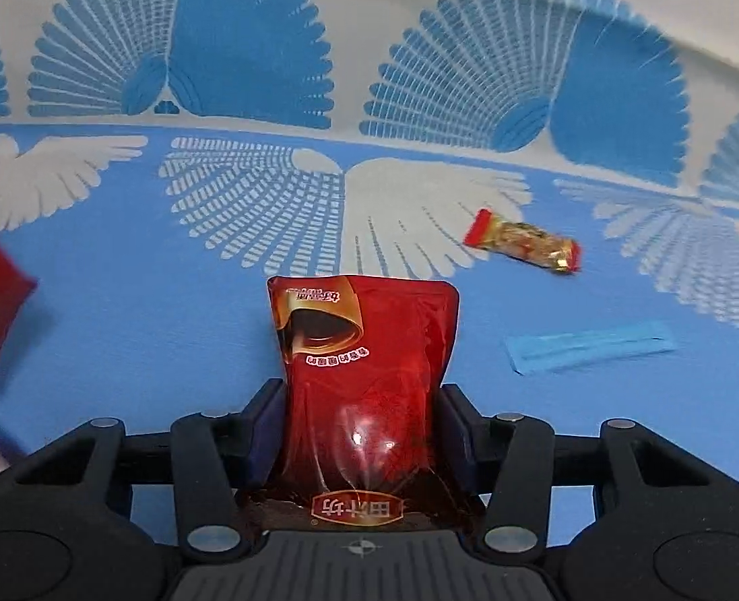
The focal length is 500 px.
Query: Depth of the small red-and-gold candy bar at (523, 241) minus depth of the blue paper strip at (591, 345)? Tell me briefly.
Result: It's 50 millimetres farther away.
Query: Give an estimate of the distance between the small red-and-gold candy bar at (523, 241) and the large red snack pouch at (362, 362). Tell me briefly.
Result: About 190 millimetres.
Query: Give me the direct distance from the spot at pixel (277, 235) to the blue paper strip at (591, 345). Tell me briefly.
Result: Just about 190 millimetres.
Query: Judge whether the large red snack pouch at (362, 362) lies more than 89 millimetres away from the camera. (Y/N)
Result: Y
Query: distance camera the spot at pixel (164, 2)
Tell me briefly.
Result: The depth is 314 millimetres.
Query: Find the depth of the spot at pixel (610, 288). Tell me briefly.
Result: Somewhere near 283 millimetres.
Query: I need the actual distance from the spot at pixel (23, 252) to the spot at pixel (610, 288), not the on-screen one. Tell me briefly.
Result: About 375 millimetres apart.
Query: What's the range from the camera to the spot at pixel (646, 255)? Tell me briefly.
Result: 307 millimetres from the camera.
